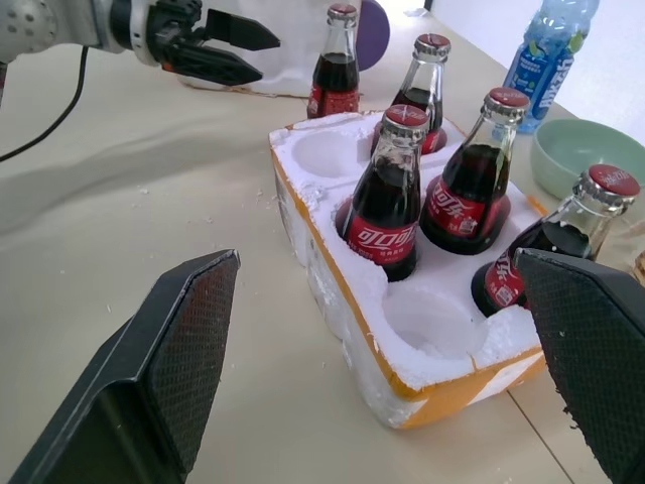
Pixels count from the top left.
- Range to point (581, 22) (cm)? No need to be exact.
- Depth: 51 cm.
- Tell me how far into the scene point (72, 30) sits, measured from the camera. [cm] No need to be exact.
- It's roughly 33 cm from the lens.
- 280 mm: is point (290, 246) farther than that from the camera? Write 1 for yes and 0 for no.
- 1
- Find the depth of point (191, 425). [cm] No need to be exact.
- It's roughly 7 cm from the lens.
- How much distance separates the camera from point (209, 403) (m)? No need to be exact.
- The camera is 0.08 m from point (209, 403).
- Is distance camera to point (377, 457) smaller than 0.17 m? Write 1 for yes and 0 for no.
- 0
